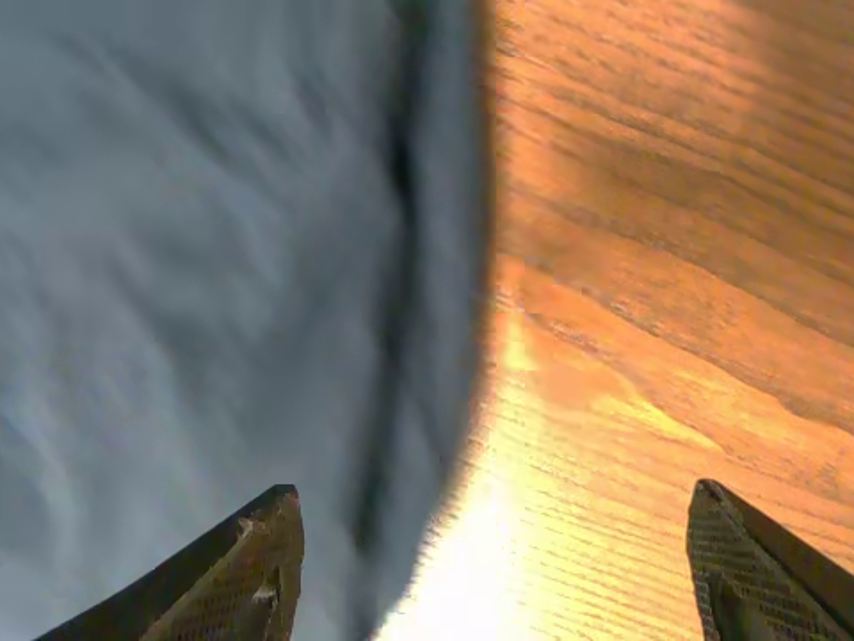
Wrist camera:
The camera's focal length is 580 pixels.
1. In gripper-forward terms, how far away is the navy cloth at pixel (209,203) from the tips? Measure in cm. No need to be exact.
11 cm
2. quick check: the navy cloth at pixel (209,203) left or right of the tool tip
left
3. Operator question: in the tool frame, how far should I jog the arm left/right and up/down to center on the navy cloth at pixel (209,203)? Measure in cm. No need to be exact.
9 cm to the left and 3 cm up
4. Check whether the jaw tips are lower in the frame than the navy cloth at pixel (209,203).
yes
